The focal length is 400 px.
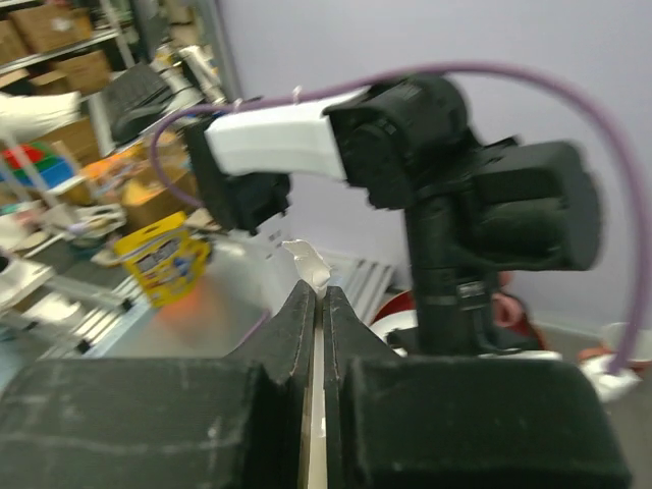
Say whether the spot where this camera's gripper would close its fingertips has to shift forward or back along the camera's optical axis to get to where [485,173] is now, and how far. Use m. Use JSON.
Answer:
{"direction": "forward", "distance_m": 0.074}

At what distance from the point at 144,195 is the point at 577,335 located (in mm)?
2046

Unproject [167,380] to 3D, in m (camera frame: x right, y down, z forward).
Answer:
(-0.013, 0.011, 0.033)

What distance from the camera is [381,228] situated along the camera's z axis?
2.693ft

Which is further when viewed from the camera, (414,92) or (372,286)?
(372,286)

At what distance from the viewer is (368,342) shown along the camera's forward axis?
0.286 feet

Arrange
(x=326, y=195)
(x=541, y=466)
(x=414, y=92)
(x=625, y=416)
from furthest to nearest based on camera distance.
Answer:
(x=326, y=195) → (x=625, y=416) → (x=414, y=92) → (x=541, y=466)

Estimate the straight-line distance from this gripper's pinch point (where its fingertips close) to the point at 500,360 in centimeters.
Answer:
11.6

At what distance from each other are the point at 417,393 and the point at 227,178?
1.336 ft

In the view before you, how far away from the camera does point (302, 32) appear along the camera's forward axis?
55.4 cm

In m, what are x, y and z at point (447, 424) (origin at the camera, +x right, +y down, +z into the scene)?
(0.009, 0.014, 0.031)

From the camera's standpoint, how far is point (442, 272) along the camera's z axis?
10.47 inches

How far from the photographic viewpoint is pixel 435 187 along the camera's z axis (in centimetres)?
24.8

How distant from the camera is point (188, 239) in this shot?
0.862 metres

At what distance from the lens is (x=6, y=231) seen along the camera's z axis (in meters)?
2.250

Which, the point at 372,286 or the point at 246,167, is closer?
the point at 246,167

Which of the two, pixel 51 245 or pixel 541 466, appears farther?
pixel 51 245

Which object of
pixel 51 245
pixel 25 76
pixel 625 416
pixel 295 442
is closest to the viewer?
pixel 295 442

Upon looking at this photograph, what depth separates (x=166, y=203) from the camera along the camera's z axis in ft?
7.116

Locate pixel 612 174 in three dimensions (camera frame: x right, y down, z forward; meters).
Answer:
(0.414, -0.101, 0.573)

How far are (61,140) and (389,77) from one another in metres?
2.993

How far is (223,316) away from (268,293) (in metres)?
0.334

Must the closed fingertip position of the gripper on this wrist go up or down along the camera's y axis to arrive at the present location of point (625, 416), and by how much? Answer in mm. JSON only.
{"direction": "down", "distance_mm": 231}

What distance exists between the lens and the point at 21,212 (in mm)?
2308

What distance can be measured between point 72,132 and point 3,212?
2.197 feet

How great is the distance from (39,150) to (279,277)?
2762 mm

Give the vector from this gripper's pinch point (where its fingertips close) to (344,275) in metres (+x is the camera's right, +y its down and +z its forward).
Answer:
(0.041, 0.051, 0.727)
